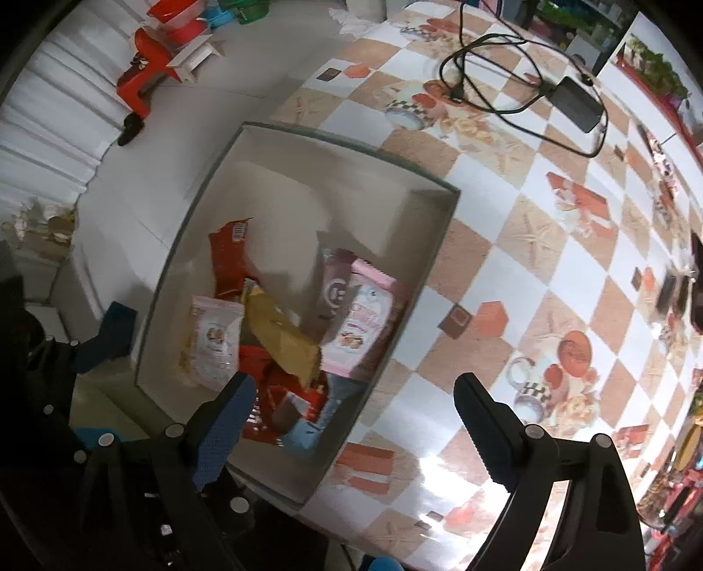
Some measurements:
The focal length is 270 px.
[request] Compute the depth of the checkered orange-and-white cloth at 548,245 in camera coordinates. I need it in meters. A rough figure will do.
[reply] Somewhere near 0.20 m.
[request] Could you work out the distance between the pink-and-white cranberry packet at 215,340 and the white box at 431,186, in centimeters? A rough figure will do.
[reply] About 20 cm.
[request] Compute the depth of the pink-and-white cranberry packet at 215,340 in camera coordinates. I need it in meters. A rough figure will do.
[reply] It's roughly 0.18 m from the lens.
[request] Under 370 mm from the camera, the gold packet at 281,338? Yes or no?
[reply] Yes
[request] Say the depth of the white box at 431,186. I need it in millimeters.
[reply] The depth is 189 mm.
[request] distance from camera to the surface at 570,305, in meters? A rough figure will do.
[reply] It's about 0.19 m away.
